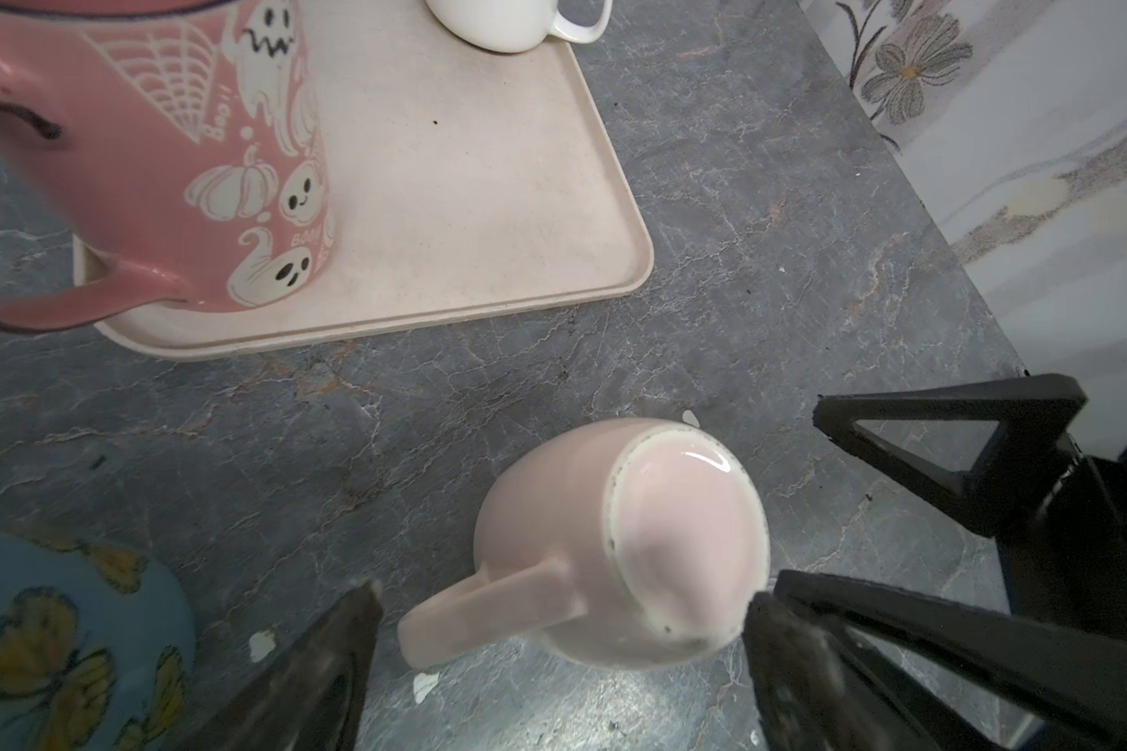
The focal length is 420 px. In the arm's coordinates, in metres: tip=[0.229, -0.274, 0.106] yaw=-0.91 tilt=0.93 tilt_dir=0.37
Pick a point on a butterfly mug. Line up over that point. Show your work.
Butterfly mug: at (66, 615)
Going straight down, the gripper lands at: (538, 608)
Offset right in the image ≈ -0.101 m
Offset up in the image ≈ 0.001 m
Image right, in the arm's axes = (cos(yaw), sin(yaw)) = (cos(-0.91), sin(-0.91)) = (0.614, -0.790)
Image up, in the arm's axes = (-sin(yaw), cos(yaw)) = (0.790, 0.614)
Move = offset right * image right + offset up * image up = -0.101 * (0.614, -0.790) + 0.001 * (0.790, 0.614) = (-0.061, 0.080) m
New position = tip + move = (0.229, -0.274) + (-0.061, 0.080) = (0.168, -0.194) m
Length of the move = sqrt((-0.061)^2 + 0.080^2) = 0.101 m
Already lined up (within 0.02 m)? 0.101 >= 0.02, so no
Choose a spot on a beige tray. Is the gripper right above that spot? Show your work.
Beige tray: at (481, 193)
Going straight down, the gripper lands at: (538, 608)
Offset right in the image ≈ -0.012 m
Offset up in the image ≈ 0.200 m
Image right, in the arm's axes = (cos(yaw), sin(yaw)) = (cos(-0.91), sin(-0.91)) = (0.614, -0.790)
Image up, in the arm's axes = (-sin(yaw), cos(yaw)) = (0.790, 0.614)
Move = offset right * image right + offset up * image up = -0.012 * (0.614, -0.790) + 0.200 * (0.790, 0.614) = (0.151, 0.132) m
New position = tip + move = (0.229, -0.274) + (0.151, 0.132) = (0.380, -0.142) m
Length of the move = sqrt(0.151^2 + 0.132^2) = 0.201 m
Lined up (within 0.02 m)? 0.201 >= 0.02, so no
